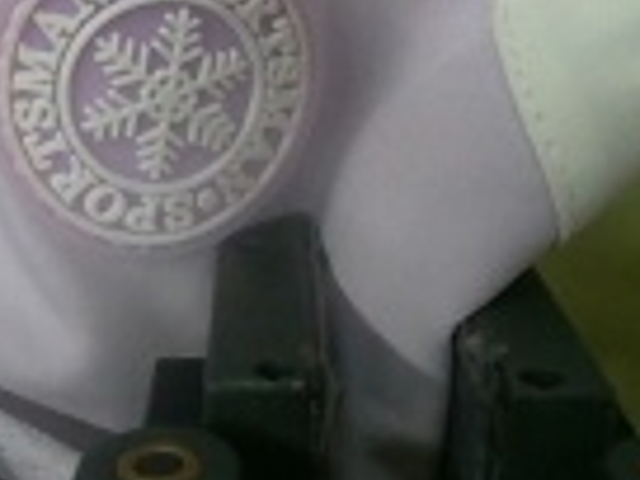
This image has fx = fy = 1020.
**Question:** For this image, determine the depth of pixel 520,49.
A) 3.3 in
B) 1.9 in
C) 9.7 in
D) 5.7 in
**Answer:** A

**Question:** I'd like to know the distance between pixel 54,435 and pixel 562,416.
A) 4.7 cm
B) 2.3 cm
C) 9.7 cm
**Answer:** A

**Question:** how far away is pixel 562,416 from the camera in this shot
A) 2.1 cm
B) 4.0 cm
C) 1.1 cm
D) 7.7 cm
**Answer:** D

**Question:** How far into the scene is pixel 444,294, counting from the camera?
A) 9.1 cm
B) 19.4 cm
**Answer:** A

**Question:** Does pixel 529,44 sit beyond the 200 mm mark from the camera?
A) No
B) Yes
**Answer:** A

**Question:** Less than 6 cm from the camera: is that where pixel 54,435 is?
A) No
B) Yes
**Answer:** A

